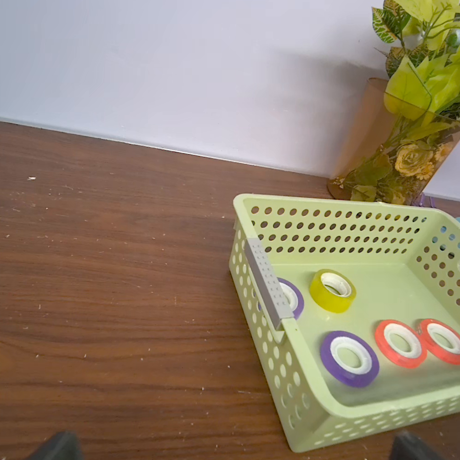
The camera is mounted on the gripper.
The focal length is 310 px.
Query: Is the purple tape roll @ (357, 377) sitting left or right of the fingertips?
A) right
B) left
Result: A) right
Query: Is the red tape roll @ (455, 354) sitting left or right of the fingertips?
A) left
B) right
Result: B) right
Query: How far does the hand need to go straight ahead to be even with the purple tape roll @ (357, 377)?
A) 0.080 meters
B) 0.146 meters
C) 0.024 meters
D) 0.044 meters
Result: B) 0.146 meters
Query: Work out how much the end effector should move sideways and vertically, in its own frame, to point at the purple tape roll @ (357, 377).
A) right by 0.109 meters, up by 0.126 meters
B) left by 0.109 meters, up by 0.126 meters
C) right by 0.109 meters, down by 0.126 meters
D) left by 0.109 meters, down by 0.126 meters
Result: C) right by 0.109 meters, down by 0.126 meters
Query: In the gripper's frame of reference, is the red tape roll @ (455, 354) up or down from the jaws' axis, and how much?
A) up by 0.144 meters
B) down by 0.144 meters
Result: B) down by 0.144 meters
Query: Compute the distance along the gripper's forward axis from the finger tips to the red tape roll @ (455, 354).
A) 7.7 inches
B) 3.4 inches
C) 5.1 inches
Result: A) 7.7 inches
